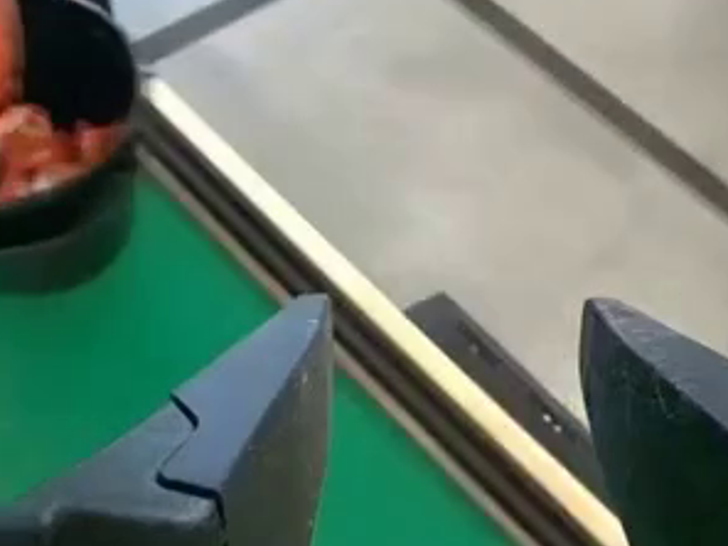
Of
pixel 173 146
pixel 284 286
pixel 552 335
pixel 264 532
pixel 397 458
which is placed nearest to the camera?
pixel 264 532

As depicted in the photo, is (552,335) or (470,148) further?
(470,148)

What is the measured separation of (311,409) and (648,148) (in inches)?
66.53

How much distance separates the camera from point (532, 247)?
1495 mm

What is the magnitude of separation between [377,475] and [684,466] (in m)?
0.376

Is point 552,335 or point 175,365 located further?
point 552,335

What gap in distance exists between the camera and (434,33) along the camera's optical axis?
1.753 m

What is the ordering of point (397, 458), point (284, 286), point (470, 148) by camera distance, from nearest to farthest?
point (397, 458) → point (284, 286) → point (470, 148)

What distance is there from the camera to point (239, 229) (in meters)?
0.499

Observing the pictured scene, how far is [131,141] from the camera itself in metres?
0.403

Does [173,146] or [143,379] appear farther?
[173,146]

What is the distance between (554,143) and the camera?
162.9cm

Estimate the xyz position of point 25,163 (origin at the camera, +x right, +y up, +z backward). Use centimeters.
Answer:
(-18.9, 6.2, -45.2)

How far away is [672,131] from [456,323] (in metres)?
1.034

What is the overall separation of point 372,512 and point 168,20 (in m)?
1.494

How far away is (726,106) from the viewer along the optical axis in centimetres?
172.8

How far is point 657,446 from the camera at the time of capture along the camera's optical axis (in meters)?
0.083

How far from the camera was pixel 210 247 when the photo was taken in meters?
0.500

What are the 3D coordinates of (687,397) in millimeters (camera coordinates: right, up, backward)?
(31, -12, -76)

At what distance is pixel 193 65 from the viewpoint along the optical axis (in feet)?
5.380

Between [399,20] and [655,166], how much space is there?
2.117 feet

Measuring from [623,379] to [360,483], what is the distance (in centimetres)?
36.3

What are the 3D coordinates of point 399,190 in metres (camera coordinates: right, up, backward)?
(0.070, 0.160, -1.531)
